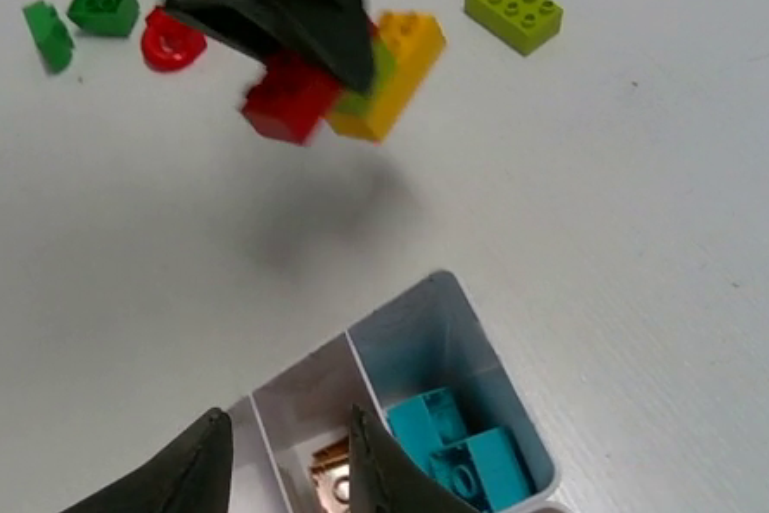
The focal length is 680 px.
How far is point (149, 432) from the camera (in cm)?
40.7
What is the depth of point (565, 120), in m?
0.438
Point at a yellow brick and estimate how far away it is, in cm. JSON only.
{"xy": [412, 37], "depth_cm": 32.2}
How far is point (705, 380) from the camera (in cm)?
36.0
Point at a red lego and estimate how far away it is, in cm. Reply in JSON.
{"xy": [285, 106], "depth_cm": 28.8}
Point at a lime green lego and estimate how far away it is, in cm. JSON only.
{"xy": [500, 2], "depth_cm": 46.1}
